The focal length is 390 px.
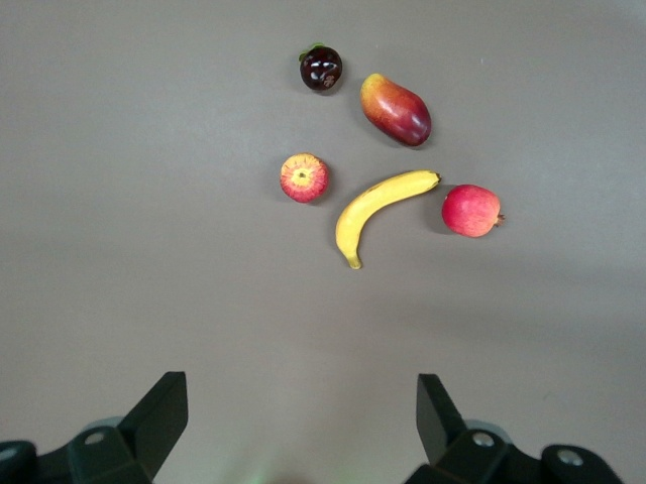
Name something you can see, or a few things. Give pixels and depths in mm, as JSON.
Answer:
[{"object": "fruits", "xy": [348, 231], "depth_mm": 590}]

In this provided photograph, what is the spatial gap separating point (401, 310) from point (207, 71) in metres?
0.487

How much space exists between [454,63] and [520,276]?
34.1cm

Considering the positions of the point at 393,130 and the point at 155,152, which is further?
the point at 155,152

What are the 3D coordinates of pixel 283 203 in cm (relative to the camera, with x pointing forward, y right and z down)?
(62.8, -6.9, -6.9)

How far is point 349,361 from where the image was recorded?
2.160 ft

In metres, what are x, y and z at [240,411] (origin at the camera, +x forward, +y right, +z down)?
(0.690, -0.151, 0.293)

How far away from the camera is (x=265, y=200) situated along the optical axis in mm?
629

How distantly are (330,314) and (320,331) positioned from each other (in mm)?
35

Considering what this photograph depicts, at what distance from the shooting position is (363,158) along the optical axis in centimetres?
60.7

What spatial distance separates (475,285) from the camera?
0.620 meters

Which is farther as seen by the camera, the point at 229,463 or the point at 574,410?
the point at 229,463

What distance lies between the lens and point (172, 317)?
673 millimetres

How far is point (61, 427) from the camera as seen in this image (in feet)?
2.382

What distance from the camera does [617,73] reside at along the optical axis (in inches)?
21.88

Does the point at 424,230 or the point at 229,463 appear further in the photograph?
the point at 229,463

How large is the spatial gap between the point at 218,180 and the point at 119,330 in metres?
0.322

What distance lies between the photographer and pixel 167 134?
62.6 centimetres
